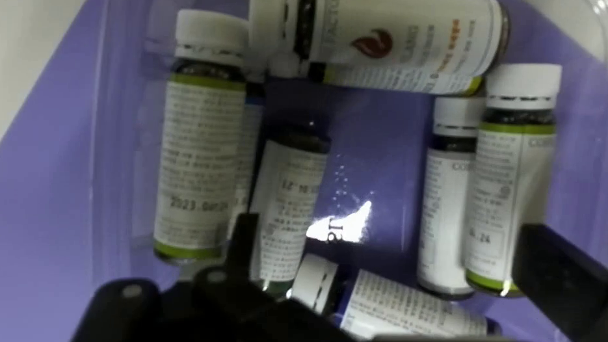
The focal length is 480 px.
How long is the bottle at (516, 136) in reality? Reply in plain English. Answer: About 0.077 m, I think.
